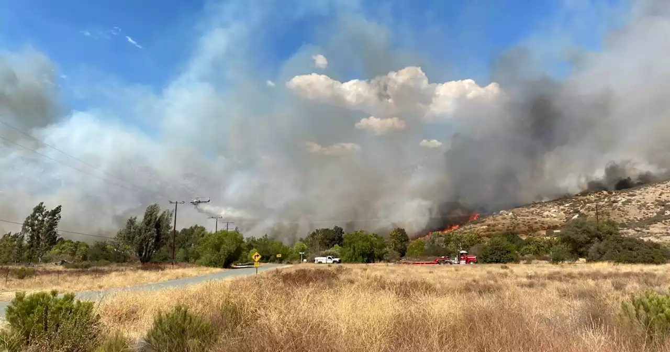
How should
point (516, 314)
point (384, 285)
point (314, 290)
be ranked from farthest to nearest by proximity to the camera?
point (384, 285)
point (314, 290)
point (516, 314)

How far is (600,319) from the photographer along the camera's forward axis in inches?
330

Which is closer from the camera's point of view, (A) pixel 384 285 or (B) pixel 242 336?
(B) pixel 242 336

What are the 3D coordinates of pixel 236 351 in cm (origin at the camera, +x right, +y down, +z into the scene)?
(-142, 254, 546)

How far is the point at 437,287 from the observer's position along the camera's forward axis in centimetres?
1769

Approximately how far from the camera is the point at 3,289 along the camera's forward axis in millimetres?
25500

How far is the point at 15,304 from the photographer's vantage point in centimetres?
688

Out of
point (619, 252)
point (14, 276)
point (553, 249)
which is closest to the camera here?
point (14, 276)

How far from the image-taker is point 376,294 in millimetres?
11836

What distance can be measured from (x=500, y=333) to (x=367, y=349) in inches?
86.6

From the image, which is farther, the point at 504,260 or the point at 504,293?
the point at 504,260

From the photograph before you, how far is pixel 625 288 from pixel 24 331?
1983cm

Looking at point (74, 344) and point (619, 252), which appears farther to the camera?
point (619, 252)

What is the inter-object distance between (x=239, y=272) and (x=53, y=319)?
4534 centimetres

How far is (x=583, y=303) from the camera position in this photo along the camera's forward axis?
11047 millimetres

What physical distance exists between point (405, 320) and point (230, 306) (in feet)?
14.6

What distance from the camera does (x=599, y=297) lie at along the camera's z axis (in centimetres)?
1225

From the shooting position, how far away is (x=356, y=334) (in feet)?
20.1

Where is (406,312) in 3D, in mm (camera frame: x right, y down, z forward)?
(1581, 3028, 8336)

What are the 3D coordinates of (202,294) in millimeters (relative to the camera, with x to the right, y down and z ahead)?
(-4275, 3835, 12188)

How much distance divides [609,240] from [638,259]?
29.8 feet

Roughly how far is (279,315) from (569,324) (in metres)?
5.82

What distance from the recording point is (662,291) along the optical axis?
13.9 m
